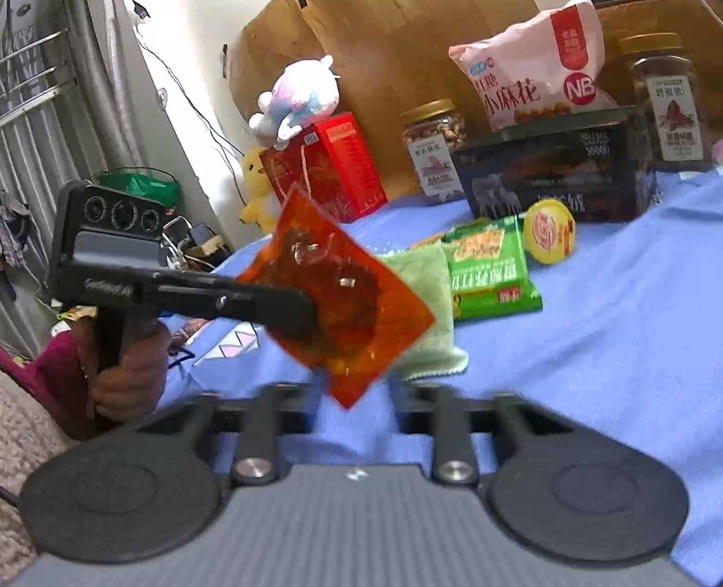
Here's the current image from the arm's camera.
depth of the surface at 641,210
Roughly is fine.
203 mm
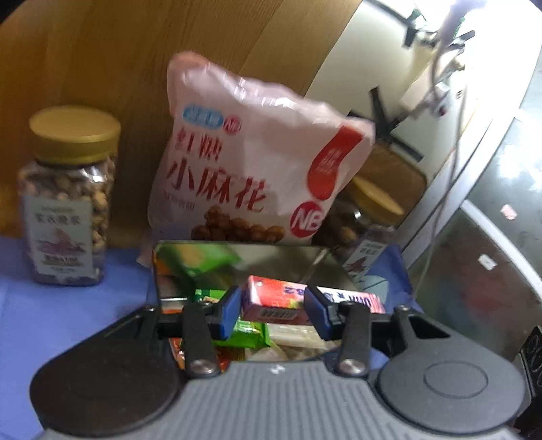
depth of the surface at 197,101
Roughly is fine.
182 mm
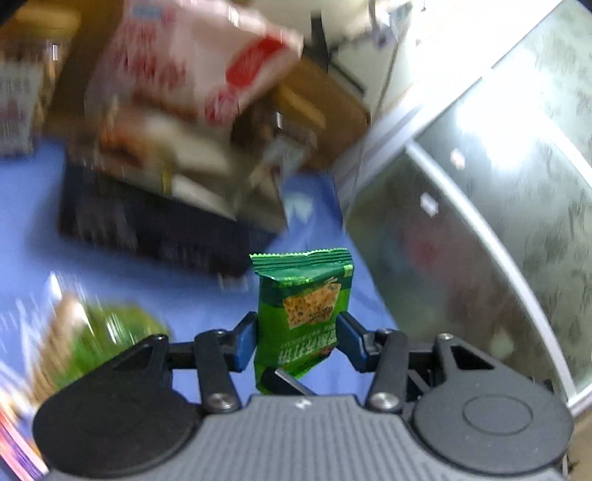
depth of the surface at 506,332
Roughly is fine.
416 mm
